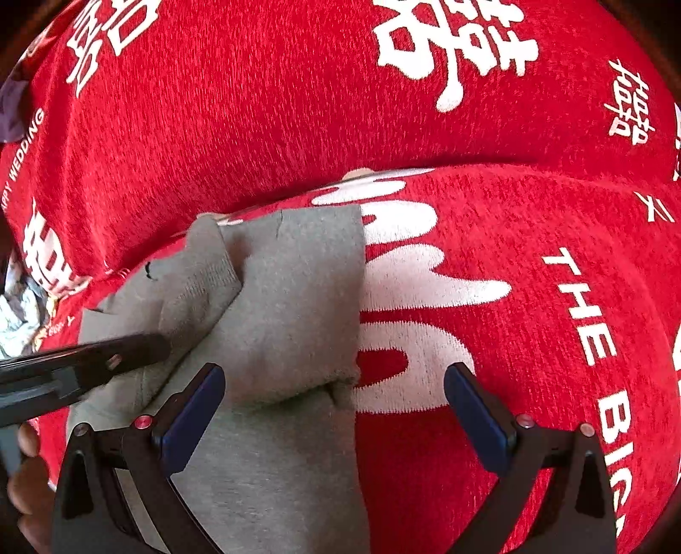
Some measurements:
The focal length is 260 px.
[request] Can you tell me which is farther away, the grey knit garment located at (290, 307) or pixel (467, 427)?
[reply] The grey knit garment located at (290, 307).
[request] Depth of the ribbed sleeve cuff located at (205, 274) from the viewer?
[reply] 0.191 meters.
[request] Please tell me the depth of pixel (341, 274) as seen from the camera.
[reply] 0.181 meters.
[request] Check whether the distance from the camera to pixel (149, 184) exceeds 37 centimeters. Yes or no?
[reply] No.
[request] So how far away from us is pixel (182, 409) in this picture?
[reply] 0.076 meters.
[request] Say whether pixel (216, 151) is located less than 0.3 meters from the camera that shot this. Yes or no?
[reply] Yes.
